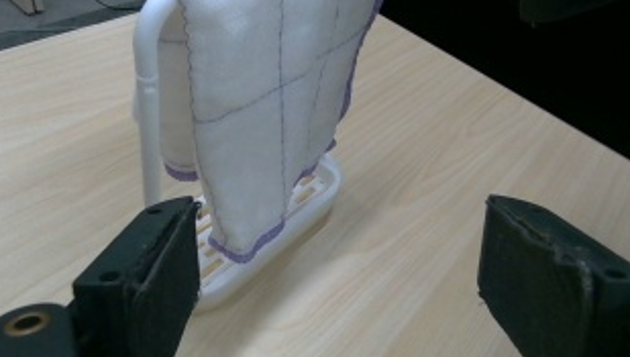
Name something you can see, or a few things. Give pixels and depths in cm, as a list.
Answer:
- towel [272,78]: 18.1 cm

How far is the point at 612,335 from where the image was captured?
0.066 meters

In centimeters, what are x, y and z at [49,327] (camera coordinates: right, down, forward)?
(-3.7, 2.1, 6.1)

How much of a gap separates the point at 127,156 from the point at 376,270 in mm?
206

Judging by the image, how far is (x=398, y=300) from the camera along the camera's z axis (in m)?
0.303

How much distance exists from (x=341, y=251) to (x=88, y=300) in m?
0.264

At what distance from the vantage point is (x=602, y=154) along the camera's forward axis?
0.485 m

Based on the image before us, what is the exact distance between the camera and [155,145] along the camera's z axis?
0.561 ft

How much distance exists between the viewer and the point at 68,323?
0.062m

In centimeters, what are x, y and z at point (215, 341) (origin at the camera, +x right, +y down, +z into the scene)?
(-5.9, 9.6, 25.6)

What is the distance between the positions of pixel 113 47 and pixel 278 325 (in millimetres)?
316

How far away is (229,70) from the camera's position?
157mm

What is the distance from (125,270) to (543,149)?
48.2 centimetres

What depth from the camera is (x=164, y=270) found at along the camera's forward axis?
2.97 inches

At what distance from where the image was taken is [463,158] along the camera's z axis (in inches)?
16.77

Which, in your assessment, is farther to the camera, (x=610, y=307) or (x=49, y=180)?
(x=49, y=180)

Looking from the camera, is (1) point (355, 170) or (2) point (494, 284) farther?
(1) point (355, 170)

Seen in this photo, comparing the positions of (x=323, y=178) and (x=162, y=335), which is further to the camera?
(x=323, y=178)
